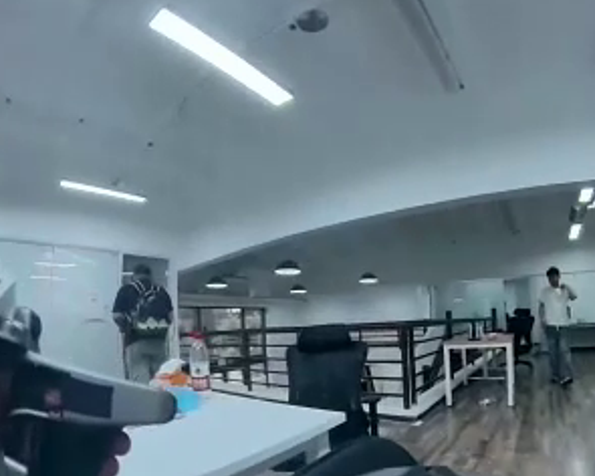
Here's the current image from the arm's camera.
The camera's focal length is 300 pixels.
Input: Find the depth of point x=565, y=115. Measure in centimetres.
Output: 218.6
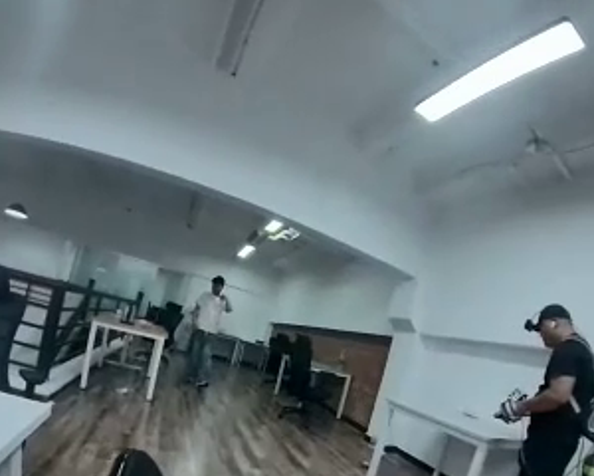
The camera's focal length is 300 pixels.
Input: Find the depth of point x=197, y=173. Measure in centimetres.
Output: 297.8
